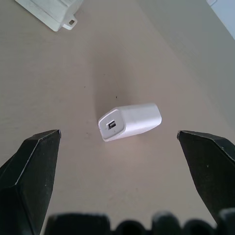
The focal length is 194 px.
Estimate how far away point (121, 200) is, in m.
0.183
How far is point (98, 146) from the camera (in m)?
0.192
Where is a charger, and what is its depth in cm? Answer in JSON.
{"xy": [130, 121], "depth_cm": 16.6}
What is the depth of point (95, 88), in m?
0.221
